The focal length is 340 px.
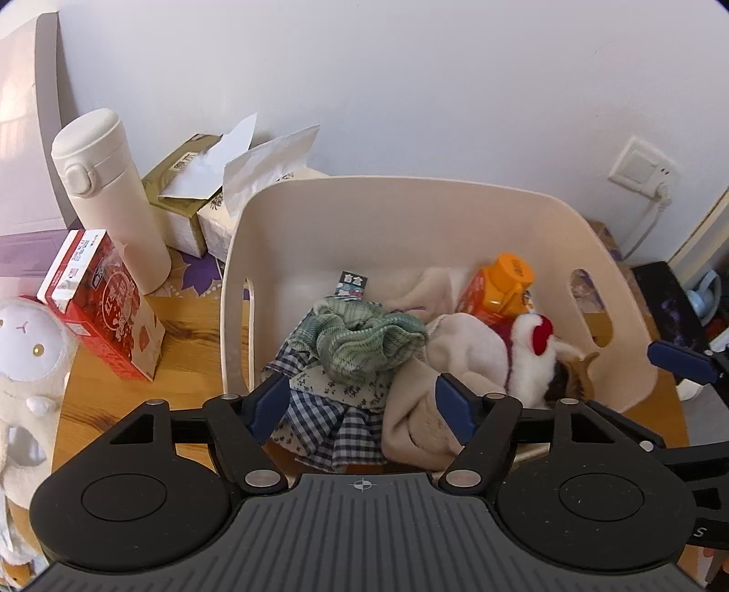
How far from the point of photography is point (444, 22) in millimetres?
248

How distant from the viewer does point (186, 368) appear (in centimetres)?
26.5

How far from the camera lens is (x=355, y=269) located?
1.000ft

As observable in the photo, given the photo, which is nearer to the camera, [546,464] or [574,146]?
[546,464]

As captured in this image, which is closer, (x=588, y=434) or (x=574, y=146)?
(x=588, y=434)

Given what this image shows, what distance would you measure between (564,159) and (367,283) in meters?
0.32

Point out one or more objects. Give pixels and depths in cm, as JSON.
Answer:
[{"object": "table", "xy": [191, 327], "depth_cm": 28.6}]

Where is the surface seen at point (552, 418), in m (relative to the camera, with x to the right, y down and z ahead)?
(0.054, 0.033, 0.084)

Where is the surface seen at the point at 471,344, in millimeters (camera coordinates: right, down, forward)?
(61, 24, 194)

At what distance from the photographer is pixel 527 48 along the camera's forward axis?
0.833 ft

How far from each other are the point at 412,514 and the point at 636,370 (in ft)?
0.76

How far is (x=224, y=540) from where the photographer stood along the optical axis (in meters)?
0.04

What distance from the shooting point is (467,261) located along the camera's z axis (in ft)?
1.01

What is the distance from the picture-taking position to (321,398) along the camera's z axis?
0.665 feet

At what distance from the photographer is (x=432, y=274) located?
300 millimetres

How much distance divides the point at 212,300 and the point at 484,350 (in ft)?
0.81

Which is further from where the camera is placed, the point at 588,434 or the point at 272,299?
the point at 272,299
